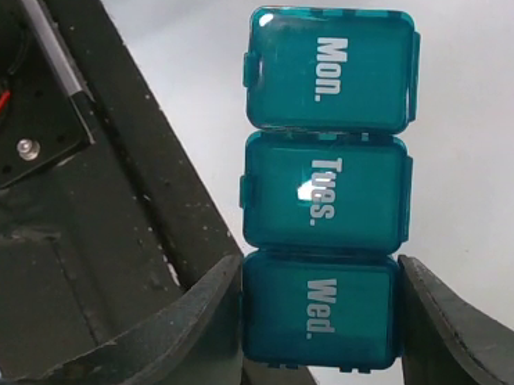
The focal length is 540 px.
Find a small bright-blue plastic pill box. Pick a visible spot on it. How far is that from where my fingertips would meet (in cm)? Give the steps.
Where the fingertips would meet: pixel (321, 268), depth ≈ 14.9 cm
Small bright-blue plastic pill box: pixel (317, 193), depth ≈ 13.2 cm
Forward = object depth − fingertip depth = 13.2 − 14.9 = -1.7 cm
Right of the fingertips ≈ -0.1 cm
Down from the fingertips ≈ -2.0 cm
Total distance = √(forward² + right² + down²) = √((-1.7)² + (-0.1)² + (-2.0)²) = 2.6 cm
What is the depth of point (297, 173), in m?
0.132
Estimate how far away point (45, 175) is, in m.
0.359
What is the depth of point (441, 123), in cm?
35.4
